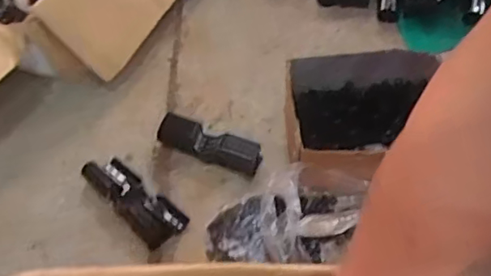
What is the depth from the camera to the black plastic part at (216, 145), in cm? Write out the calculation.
Edge pixels: (158, 127), (260, 164)
True size across the line of sight ≈ 13.2 cm
Size in pixels = √((260 - 158)² + (164 - 127)²) = 109 px
Focal length ≈ 570 px
Distance = focal length × true size / size in pixels = 570 × 13.2 / 109 = 69.0 cm
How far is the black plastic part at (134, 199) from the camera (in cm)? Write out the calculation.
Edge pixels: (89, 161), (165, 243)
True size across the line of sight ≈ 13.1 cm
Size in pixels = √((165 - 89)² + (243 - 161)²) = 112 px
Distance = focal length × true size / size in pixels = 570 × 13.1 / 112 = 66.7 cm
